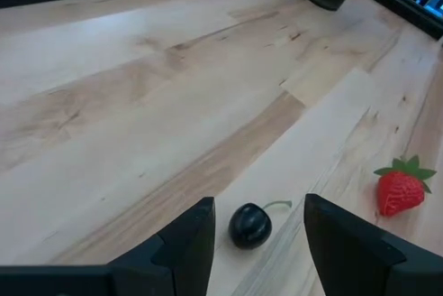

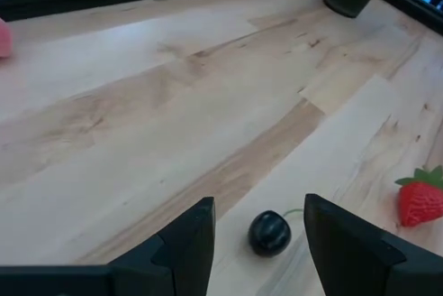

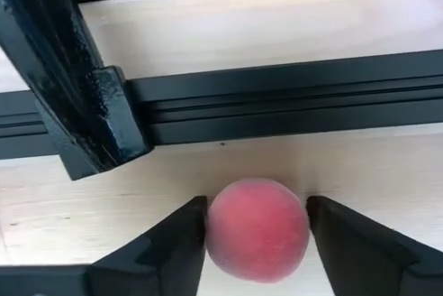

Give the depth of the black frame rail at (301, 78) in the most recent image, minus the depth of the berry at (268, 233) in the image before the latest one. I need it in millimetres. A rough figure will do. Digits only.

-76

